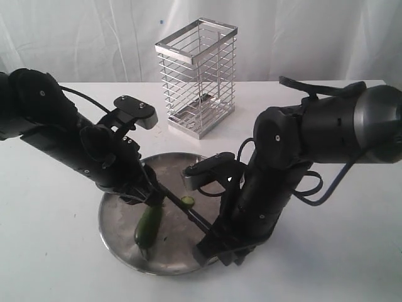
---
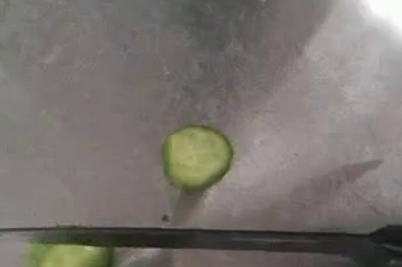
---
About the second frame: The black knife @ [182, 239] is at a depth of 209 mm.
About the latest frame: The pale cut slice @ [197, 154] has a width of 23 mm.
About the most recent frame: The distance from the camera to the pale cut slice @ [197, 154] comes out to 210 mm.
